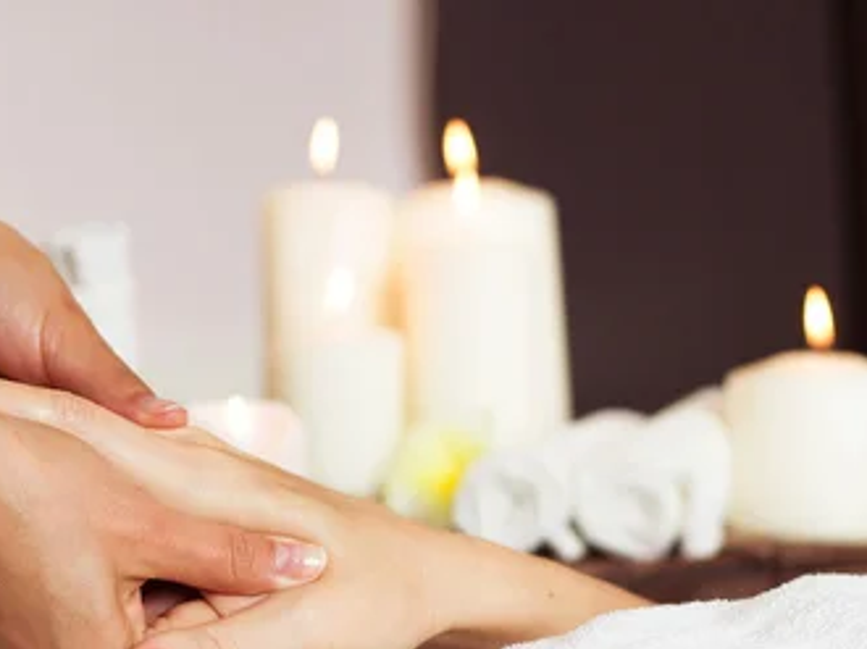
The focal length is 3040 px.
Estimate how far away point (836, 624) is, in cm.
83.0
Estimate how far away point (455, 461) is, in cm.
128.6
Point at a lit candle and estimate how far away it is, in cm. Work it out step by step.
Location: (484, 303)
Endpoints: (458, 122), (503, 447)
Apparent size = √((503 - 458)² + (447 - 122)²) = 328 px
True size ≈ 14.5 cm
Distance from the camera = focal length × true size / apparent size = 3040 × 14.5 / 328 = 134.4 cm
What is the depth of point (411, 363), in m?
1.354
